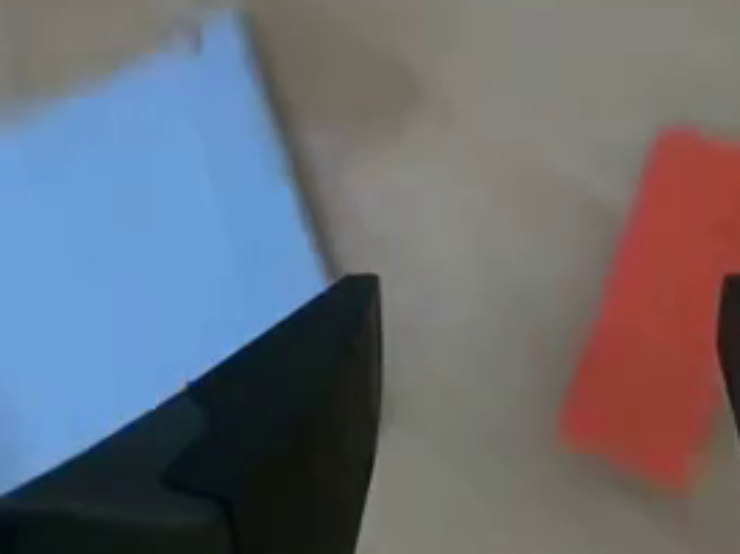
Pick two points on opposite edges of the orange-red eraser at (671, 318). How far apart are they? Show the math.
Real size ~ 4.8 cm
Opposite edges: (620, 468), (731, 144)
Size in pixels = sqrt((731 - 620)**2 + (468 - 144)**2) = 342 px
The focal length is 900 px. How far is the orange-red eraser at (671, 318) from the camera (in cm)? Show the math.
Distance from the camera = focal length * real size / size in pixels = 900 * 4.8 / 342 = 12.6 cm
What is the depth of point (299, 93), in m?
0.15
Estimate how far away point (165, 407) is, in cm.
7.2
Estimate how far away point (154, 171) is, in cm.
15.7
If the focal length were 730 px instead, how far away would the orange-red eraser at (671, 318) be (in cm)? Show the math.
Distance from the camera = focal length * real size / size in pixels = 730 * 4.8 / 342 = 10.2 cm
